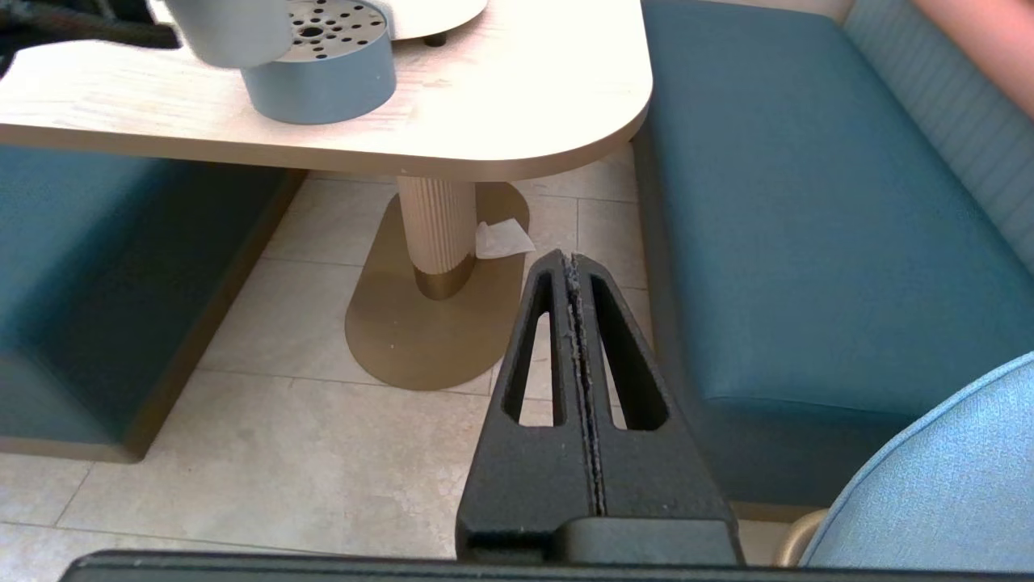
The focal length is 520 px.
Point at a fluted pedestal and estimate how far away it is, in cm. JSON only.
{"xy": [437, 235], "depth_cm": 111.0}
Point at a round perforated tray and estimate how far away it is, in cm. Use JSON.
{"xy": [328, 61], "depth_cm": 36.7}
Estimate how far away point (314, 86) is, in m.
0.373
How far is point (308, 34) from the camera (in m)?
0.391
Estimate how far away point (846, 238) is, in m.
0.736
